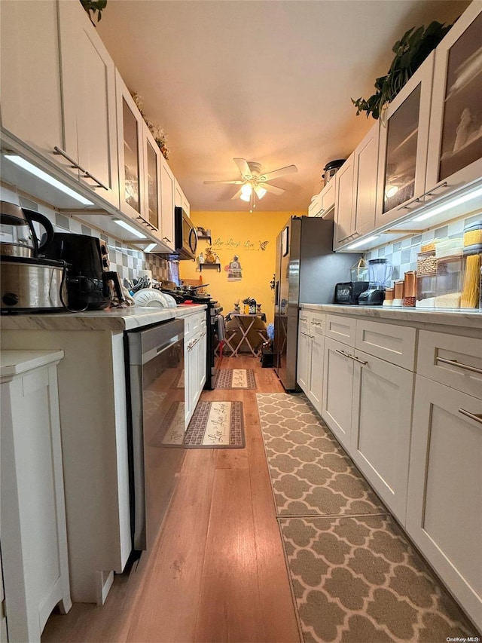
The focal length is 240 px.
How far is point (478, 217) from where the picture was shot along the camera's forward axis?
130 cm

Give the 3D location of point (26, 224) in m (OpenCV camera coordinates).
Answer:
(-0.71, -0.32, 0.80)

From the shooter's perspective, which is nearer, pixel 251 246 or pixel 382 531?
pixel 382 531

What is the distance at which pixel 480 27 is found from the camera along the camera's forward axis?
983 millimetres

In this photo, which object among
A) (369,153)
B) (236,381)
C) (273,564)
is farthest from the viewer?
(236,381)

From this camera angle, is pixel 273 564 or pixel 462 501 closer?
pixel 462 501

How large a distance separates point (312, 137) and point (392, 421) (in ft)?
8.34

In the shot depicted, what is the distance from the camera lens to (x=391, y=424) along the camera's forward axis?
3.32ft

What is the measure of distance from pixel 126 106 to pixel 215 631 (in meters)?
2.39

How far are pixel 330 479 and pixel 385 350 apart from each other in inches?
31.4

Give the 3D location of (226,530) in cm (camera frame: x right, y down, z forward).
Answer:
(-6, 88, 102)

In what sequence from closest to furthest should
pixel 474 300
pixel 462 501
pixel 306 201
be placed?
pixel 462 501 → pixel 474 300 → pixel 306 201

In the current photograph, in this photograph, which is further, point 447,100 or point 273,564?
point 447,100

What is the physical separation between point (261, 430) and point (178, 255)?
89.6 inches

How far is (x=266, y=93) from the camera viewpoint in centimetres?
185

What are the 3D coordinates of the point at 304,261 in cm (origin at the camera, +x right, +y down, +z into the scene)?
(64, -61, 246)

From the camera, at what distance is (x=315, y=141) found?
7.83ft

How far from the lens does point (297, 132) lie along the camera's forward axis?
7.45ft

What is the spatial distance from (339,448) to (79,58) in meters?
2.40

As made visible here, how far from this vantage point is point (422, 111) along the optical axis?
127 cm

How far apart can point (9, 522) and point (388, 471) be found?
1249 mm

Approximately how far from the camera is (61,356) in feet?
2.22

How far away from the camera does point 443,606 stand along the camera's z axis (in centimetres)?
78
